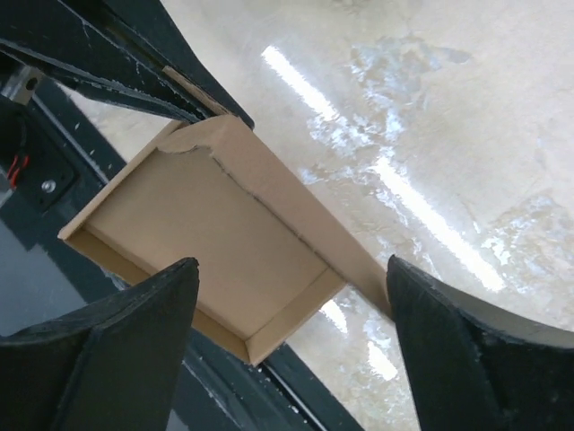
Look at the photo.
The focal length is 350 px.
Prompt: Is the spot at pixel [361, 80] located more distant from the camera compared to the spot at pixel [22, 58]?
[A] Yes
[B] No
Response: [A] Yes

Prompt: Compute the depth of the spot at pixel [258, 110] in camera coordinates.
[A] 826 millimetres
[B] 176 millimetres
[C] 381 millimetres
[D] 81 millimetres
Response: [C] 381 millimetres

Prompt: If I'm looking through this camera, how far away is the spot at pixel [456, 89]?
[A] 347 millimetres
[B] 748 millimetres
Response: [A] 347 millimetres

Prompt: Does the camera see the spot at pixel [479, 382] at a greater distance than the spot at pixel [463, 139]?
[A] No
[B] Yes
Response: [A] No

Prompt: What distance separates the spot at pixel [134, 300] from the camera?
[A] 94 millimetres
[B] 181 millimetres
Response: [A] 94 millimetres

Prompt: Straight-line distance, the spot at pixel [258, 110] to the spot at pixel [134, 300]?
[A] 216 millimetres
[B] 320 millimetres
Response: [B] 320 millimetres

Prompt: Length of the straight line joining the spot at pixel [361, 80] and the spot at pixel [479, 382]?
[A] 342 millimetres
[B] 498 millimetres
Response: [A] 342 millimetres

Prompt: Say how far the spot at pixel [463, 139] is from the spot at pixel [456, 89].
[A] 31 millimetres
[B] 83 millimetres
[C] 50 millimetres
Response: [C] 50 millimetres

